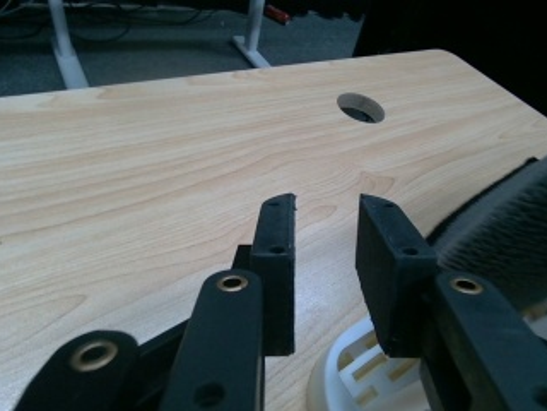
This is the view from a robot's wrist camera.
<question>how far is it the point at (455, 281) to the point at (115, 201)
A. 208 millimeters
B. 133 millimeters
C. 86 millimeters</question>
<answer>A.</answer>
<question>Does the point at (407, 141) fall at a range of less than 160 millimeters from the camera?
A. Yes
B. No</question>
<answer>B.</answer>
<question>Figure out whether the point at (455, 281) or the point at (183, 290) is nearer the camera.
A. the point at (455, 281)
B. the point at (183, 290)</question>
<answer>A.</answer>
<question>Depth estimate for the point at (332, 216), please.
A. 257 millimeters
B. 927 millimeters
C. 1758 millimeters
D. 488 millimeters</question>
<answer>A.</answer>
